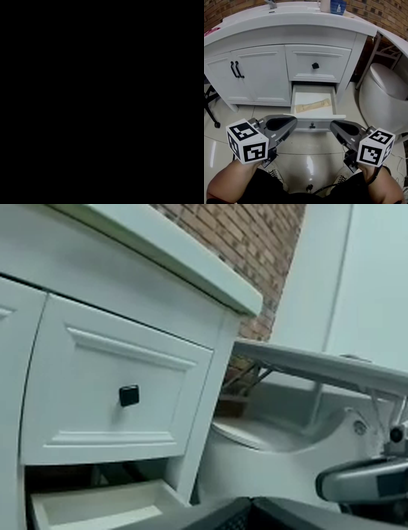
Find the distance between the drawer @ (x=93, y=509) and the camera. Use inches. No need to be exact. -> About 14 inches
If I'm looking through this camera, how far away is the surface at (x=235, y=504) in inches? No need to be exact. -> About 4 inches
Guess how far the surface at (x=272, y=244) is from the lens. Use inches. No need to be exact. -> About 46 inches
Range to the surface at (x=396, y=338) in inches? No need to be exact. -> About 35 inches
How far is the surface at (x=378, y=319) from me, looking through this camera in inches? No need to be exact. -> About 38 inches
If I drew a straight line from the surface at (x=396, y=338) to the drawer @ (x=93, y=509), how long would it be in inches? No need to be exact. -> About 53 inches
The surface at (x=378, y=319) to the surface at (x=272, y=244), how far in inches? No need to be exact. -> About 28 inches
